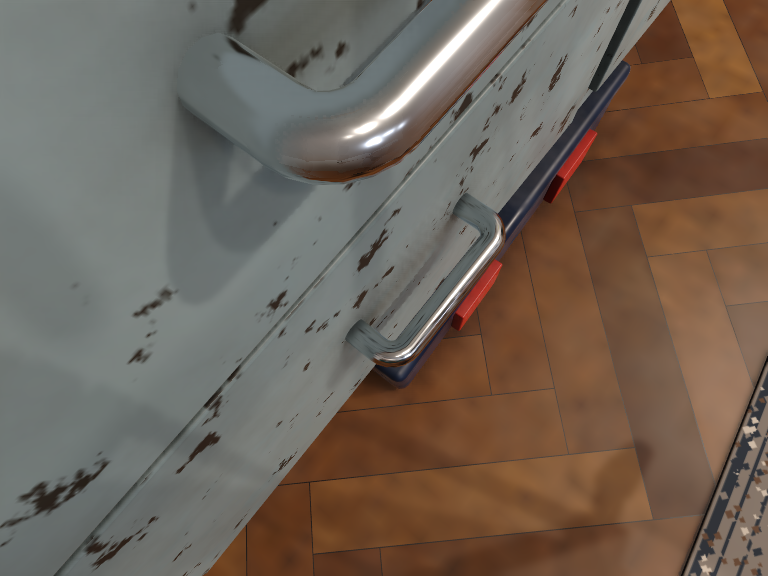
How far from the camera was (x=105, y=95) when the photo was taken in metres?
0.071

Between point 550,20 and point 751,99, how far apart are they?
25.15 inches

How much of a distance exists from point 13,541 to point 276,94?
0.133m

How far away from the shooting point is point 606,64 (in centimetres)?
43.0

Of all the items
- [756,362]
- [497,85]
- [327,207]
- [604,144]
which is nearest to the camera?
[327,207]

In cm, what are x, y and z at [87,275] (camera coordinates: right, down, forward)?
(-5.5, -0.2, 8.9)

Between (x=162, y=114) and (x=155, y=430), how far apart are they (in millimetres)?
106

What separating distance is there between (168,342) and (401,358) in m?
0.149

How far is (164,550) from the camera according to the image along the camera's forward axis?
23.4 centimetres

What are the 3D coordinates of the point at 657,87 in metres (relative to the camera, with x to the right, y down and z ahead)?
(0.390, -0.286, 0.682)

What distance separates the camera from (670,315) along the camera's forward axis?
0.579 m

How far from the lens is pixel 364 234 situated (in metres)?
0.193

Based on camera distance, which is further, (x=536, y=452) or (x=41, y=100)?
(x=536, y=452)

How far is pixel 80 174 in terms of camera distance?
0.248 feet

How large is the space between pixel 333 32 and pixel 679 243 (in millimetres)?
635

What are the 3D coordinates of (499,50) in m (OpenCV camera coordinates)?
(0.020, -0.041, 0.083)

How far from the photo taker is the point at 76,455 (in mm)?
123

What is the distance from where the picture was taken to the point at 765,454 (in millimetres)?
520

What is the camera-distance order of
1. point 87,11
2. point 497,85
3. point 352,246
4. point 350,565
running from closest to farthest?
point 87,11 → point 352,246 → point 497,85 → point 350,565

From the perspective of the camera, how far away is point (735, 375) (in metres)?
0.553

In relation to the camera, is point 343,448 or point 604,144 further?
point 604,144

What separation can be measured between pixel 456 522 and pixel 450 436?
0.090m
